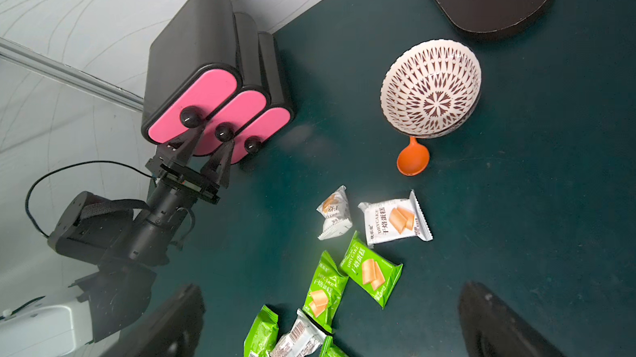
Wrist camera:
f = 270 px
fingertip plane to the orange spoon ... 25.2 cm
the white biscuit-printed packet seen at (394, 218) depth along approach from the jaw tips ... 20.3 cm
left or right from the fingertips to the patterned bowl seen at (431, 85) ... right
